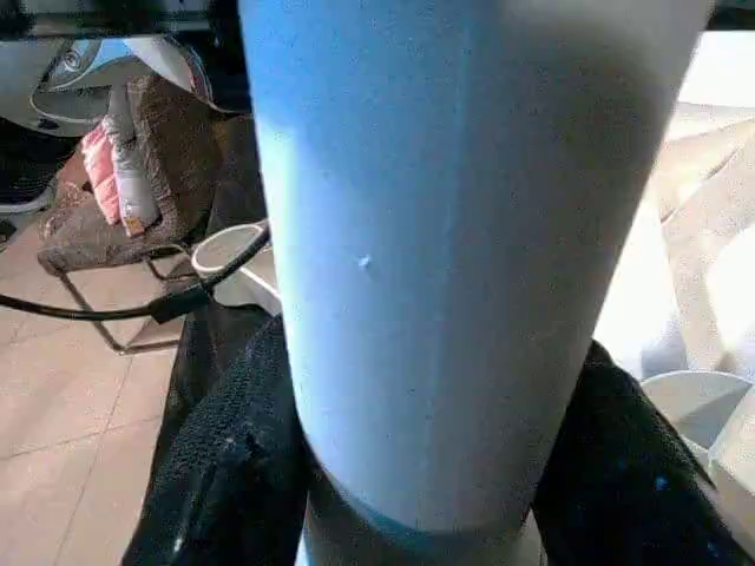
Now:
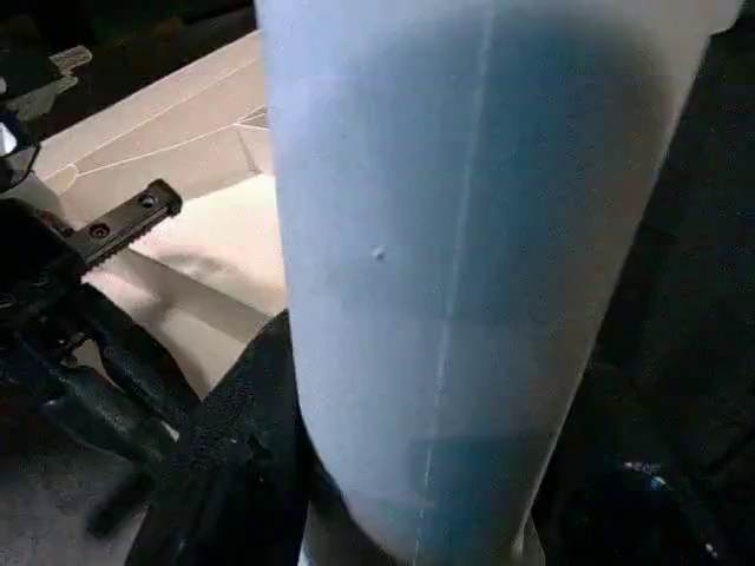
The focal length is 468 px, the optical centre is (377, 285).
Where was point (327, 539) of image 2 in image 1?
on the gripper
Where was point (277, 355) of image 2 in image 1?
on the gripper
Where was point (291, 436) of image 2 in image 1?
on the gripper
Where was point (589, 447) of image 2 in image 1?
on the gripper
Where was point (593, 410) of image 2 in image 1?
on the gripper
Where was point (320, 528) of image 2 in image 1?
on the gripper
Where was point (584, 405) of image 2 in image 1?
on the gripper
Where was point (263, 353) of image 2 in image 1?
on the gripper
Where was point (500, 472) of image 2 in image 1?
on the gripper
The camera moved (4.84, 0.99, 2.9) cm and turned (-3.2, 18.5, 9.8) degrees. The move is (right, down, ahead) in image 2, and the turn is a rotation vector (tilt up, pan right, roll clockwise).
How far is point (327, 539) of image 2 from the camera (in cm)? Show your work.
Match in image 1: it moves with the camera, so can't triangulate
Estimated depth ≈ 7.9 cm
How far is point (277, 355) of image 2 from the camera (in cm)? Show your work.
Match in image 1: it moves with the camera, so can't triangulate
Estimated depth ≈ 8.0 cm
